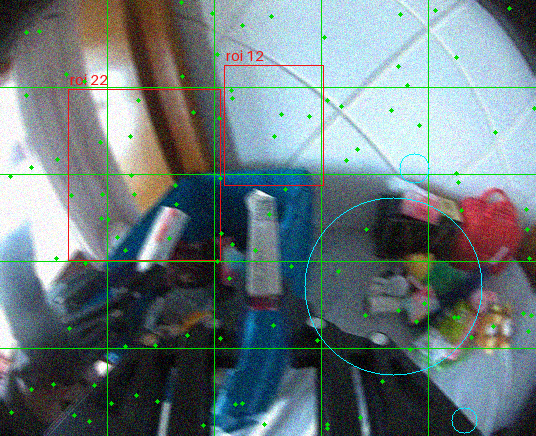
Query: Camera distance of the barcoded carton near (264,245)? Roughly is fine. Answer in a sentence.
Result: Judging by eye, the barcoded carton near (264,245) is 12 cm from the camera.
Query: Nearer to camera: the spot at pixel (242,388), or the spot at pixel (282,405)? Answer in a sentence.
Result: Between the spot at pixel (282,405) and the spot at pixel (242,388), the nearer to the camera turns out to be the spot at pixel (242,388).
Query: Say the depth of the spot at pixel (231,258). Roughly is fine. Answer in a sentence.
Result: The z-distance from the camera to the spot at pixel (231,258) is 50 cm.
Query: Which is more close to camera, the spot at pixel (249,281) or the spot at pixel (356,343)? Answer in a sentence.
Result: Of the spot at pixel (249,281) and the spot at pixel (356,343), the one in front from the camera's view is the spot at pixel (356,343).
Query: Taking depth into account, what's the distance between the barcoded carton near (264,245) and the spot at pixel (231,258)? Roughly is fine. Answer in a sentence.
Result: The spot at pixel (231,258) lies at a distance from the barcoded carton near (264,245) of about 39 cm.
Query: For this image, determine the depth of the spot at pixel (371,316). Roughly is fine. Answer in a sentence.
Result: The distance between the lens and the spot at pixel (371,316) is 47 cm.
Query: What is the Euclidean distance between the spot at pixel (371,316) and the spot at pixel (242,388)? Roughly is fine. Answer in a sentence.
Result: Between the spot at pixel (371,316) and the spot at pixel (242,388), the distance is 44 cm.
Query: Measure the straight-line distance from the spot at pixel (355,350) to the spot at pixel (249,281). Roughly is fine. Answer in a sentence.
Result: The straight-line distance between the spot at pixel (355,350) and the spot at pixel (249,281) is 6 cm.
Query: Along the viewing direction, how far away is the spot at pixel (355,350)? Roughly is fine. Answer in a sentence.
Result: Judging by eye, the spot at pixel (355,350) is 6 cm from the camera.
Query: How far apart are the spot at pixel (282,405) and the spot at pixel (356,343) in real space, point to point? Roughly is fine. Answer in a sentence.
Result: A string stretched from the spot at pixel (282,405) to the spot at pixel (356,343) would measure 45 cm.
